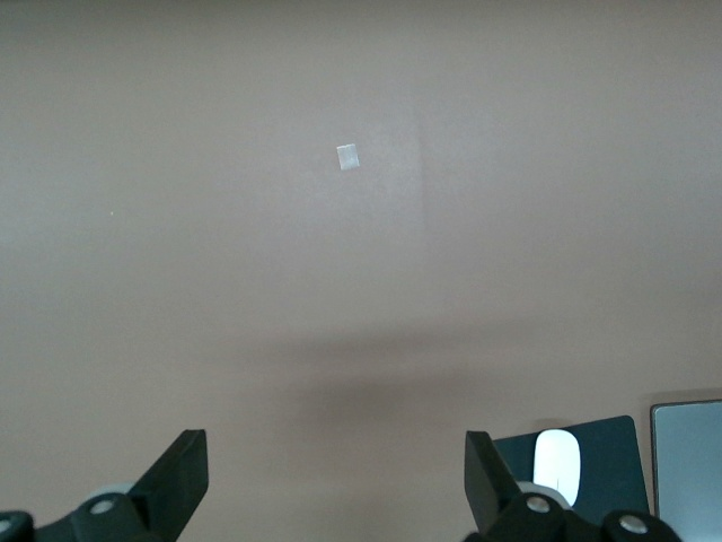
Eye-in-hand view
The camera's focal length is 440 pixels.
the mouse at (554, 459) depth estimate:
569 millimetres
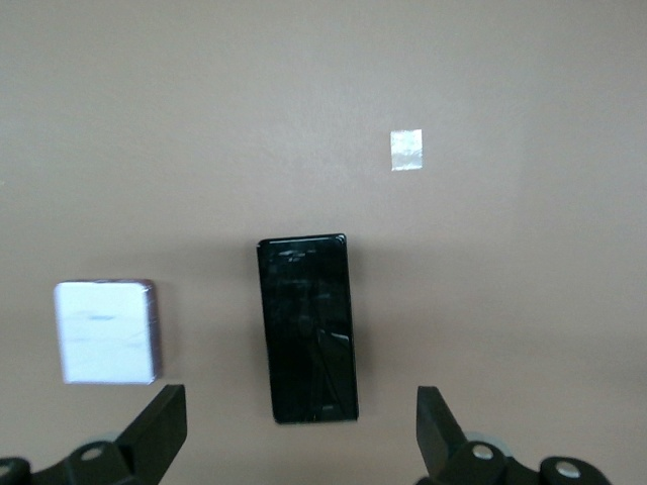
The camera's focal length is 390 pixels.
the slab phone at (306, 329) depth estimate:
310 millimetres
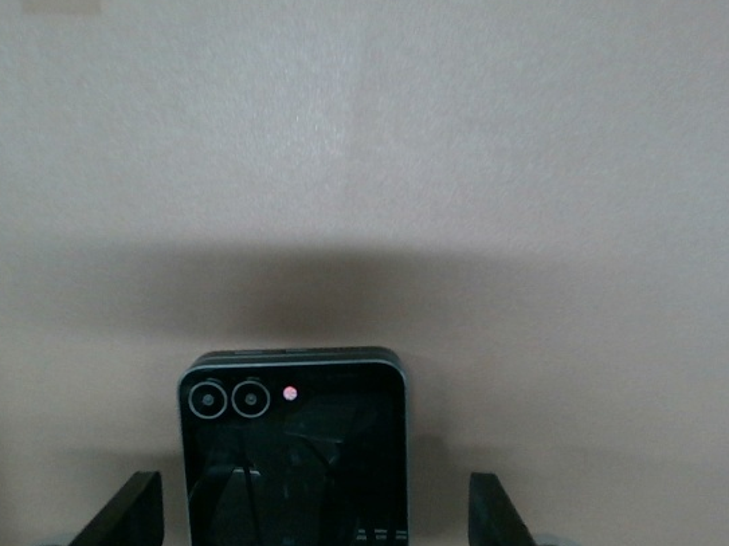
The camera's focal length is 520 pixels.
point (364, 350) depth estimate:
165 millimetres
